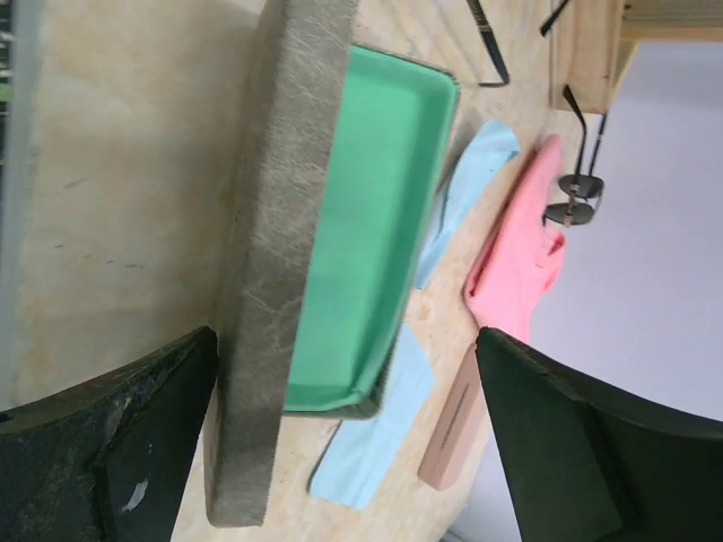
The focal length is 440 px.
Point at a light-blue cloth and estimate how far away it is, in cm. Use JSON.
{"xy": [359, 454], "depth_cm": 33.9}
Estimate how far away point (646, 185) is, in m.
0.633
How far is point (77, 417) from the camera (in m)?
0.075
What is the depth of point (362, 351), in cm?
20.4
